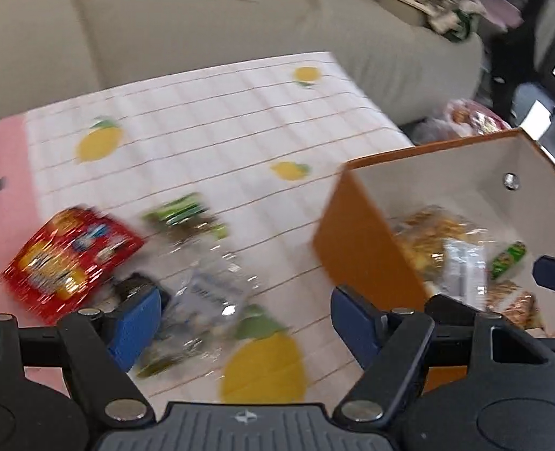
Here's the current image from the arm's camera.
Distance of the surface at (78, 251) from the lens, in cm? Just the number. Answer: 32.4
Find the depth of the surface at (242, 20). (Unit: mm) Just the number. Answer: 666
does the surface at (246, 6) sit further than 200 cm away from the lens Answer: nope
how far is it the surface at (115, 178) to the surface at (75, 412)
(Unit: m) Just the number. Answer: 0.393
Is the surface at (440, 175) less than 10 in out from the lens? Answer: nope
